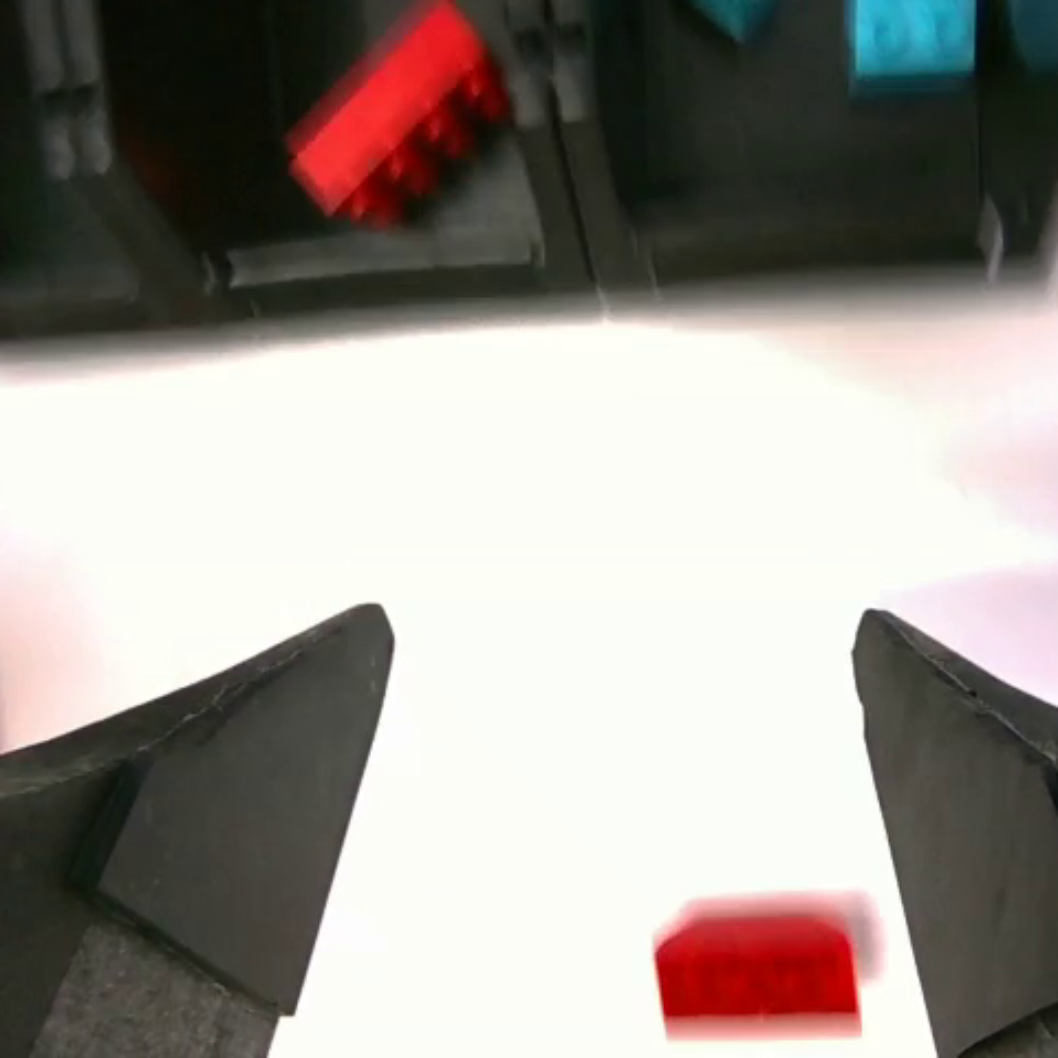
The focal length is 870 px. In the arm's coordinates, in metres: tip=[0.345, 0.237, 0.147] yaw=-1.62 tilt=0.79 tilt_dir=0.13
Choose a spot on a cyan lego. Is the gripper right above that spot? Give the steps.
Cyan lego: pixel (900, 38)
Going straight down, the gripper lands at: (712, 542)
Gap right in the image ≈ 0.054 m
Gap up in the image ≈ 0.142 m
Image right, in the arm's axes = (cos(yaw), sin(yaw)) = (cos(-1.62), sin(-1.62)) = (-0.049, -0.999)
Image up, in the arm's axes = (-sin(yaw), cos(yaw)) = (0.999, -0.049)
Move = gap right × image right + gap up × image up = 0.054 × (-0.049, -0.999) + 0.142 × (0.999, -0.049) = (0.139, -0.061) m
New position = tip + move = (0.345, 0.237) + (0.139, -0.061) = (0.484, 0.176) m
Distance to move = √(0.139² + (-0.061)²) = 0.152 m
Lined up (within 0.02 m)? 0.152 ≥ 0.02, so no
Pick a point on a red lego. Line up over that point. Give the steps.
Red lego: pixel (371, 148)
Going straight down, the gripper lands at: (712, 542)
Gap right in the image ≈ -0.092 m
Gap up in the image ≈ 0.115 m
Image right, in the arm's axes = (cos(yaw), sin(yaw)) = (cos(-1.62), sin(-1.62)) = (-0.049, -0.999)
Image up, in the arm's axes = (-sin(yaw), cos(yaw)) = (0.999, -0.049)
Move = gap right × image right + gap up × image up = -0.092 × (-0.049, -0.999) + 0.115 × (0.999, -0.049) = (0.119, 0.086) m
New position = tip + move = (0.345, 0.237) + (0.119, 0.086) = (0.464, 0.323) m
Distance to move = √(0.119² + 0.086²) = 0.147 m
Lined up already (within 0.02 m)? 0.147 ≥ 0.02, so no
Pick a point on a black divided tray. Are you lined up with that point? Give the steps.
Black divided tray: pixel (115, 192)
Going straight down, the gripper lands at: (712, 542)
Gap right in the image ≈ -0.141 m
Gap up in the image ≈ 0.095 m
Image right, in the arm's axes = (cos(yaw), sin(yaw)) = (cos(-1.62), sin(-1.62)) = (-0.049, -0.999)
Image up, in the arm's axes = (-sin(yaw), cos(yaw)) = (0.999, -0.049)
Move = gap right × image right + gap up × image up = -0.141 × (-0.049, -0.999) + 0.095 × (0.999, -0.049) = (0.102, 0.136) m
New position = tip + move = (0.345, 0.237) + (0.102, 0.136) = (0.447, 0.373) m
Distance to move = √(0.102² + 0.136²) = 0.170 m
Lined up (within 0.02 m)? 0.170 ≥ 0.02, so no
